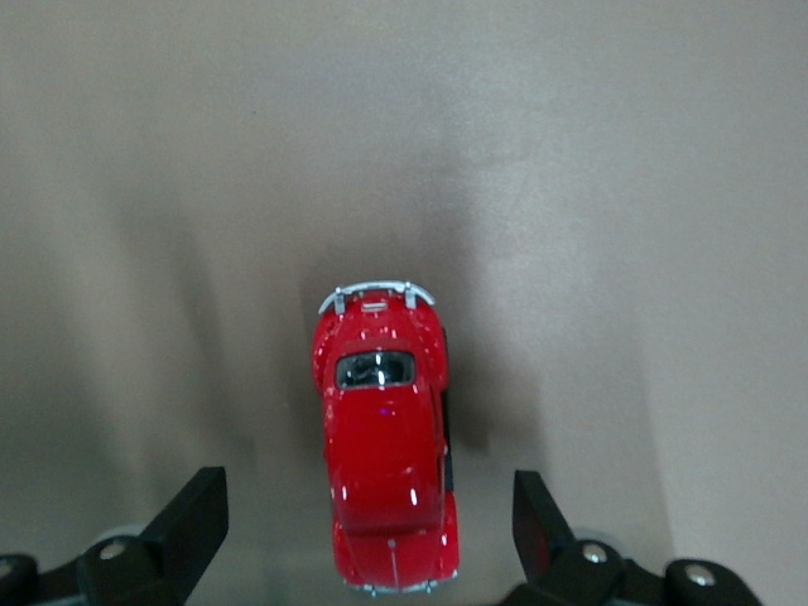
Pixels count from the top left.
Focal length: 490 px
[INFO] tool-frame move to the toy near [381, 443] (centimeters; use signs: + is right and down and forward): 0.4, -2.6, -3.0
